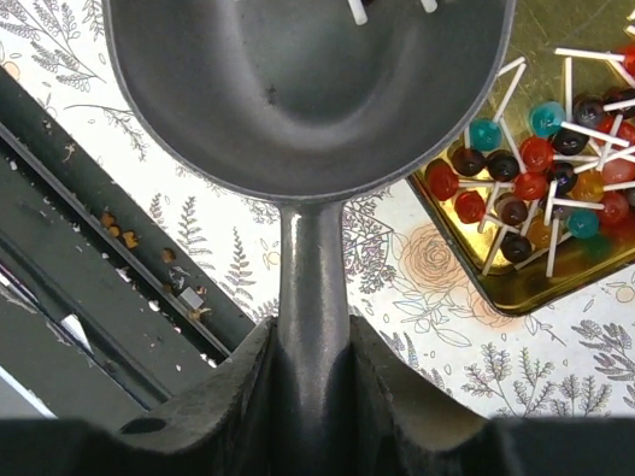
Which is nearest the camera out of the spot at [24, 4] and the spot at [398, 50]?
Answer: spot at [398, 50]
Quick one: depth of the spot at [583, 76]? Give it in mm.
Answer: 239
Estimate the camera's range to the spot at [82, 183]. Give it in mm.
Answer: 319
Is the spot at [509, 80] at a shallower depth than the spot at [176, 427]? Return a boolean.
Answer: False
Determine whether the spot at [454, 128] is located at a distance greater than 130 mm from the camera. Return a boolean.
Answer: False
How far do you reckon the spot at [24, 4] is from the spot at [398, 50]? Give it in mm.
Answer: 236
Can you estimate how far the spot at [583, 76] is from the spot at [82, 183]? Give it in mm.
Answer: 279
